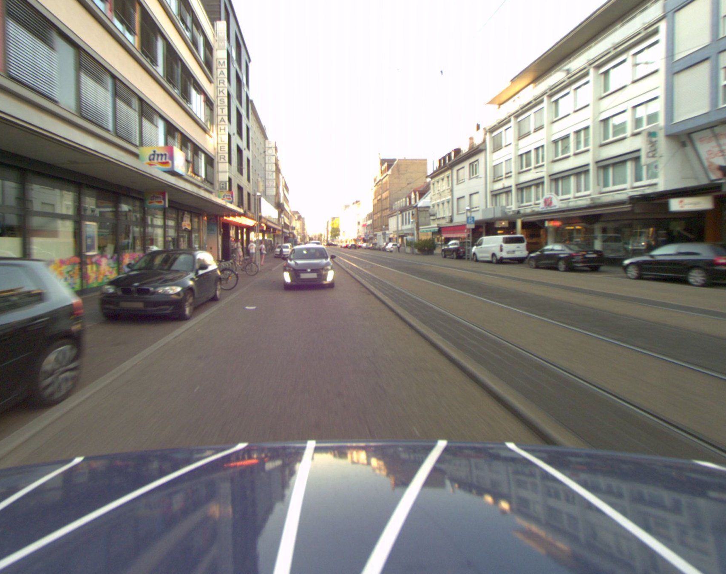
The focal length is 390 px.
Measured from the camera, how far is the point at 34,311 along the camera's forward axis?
10.8ft

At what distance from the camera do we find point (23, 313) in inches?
129

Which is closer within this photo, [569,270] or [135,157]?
[135,157]

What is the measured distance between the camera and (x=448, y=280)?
15.2 metres

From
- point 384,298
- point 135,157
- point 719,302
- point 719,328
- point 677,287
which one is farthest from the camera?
point 677,287

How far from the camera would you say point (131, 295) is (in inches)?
266

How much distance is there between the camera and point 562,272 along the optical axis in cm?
2065

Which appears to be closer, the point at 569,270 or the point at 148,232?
the point at 148,232

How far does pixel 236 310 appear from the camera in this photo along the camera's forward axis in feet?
31.4

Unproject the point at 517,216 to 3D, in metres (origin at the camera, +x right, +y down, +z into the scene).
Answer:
(11.13, -5.35, 30.12)

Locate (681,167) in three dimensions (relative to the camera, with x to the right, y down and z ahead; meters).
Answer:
(14.61, -5.72, 19.85)

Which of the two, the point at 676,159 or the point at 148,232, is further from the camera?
the point at 676,159

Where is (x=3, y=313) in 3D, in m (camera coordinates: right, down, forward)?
(-3.33, 0.26, 3.19)

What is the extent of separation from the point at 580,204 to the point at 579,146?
3.83m

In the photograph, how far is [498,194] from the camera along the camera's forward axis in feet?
121

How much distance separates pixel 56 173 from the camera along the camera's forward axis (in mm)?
8366

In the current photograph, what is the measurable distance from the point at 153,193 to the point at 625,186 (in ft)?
78.5

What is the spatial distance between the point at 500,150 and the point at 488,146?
5.55 ft

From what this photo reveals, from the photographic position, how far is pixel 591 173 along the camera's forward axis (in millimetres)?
24411

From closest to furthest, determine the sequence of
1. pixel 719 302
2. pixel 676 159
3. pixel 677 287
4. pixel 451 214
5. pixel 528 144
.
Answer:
pixel 719 302 < pixel 677 287 < pixel 676 159 < pixel 528 144 < pixel 451 214

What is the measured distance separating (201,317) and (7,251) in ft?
14.3

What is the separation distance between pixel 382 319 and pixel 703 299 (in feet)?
30.8

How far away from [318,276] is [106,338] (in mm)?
6694
